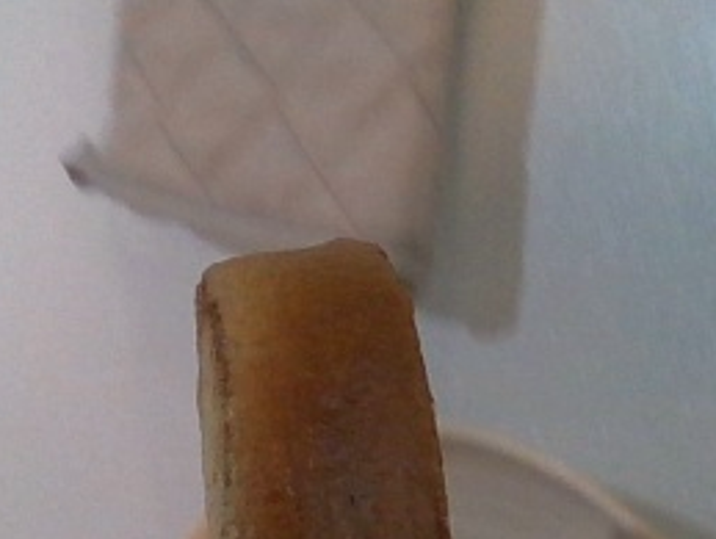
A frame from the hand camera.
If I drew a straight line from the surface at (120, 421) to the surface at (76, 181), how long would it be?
0.092 m.
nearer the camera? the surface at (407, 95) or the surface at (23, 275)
The surface at (407, 95).
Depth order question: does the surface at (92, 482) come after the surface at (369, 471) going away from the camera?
Yes.
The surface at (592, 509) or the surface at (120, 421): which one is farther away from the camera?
The surface at (120, 421).
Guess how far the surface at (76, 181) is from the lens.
0.409 m.
